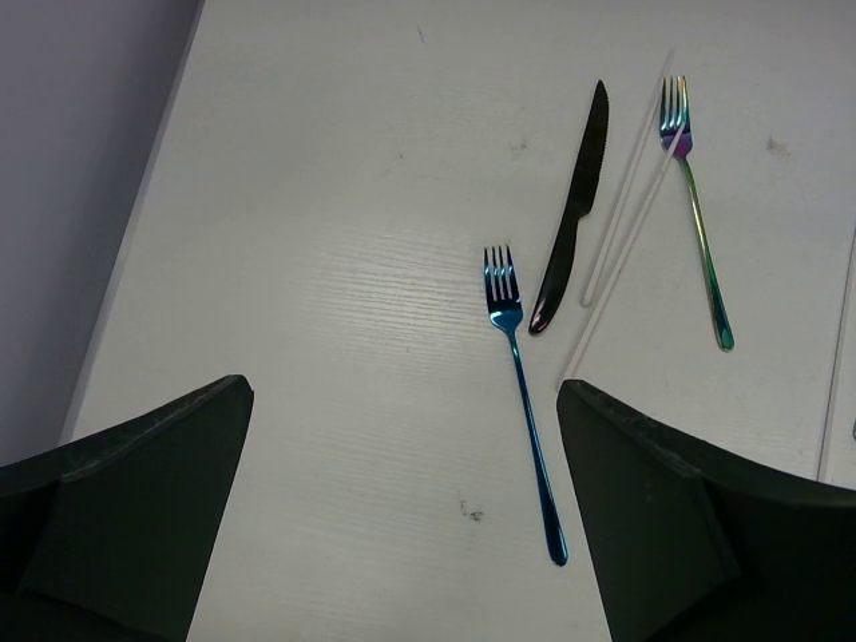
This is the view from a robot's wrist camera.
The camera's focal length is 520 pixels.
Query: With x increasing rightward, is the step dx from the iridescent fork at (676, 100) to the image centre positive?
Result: no
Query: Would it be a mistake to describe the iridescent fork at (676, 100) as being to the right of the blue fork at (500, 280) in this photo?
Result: no
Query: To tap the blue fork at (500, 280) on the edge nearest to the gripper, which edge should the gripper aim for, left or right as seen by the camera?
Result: left
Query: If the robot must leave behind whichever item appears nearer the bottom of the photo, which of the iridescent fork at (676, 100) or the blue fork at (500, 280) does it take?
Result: the iridescent fork
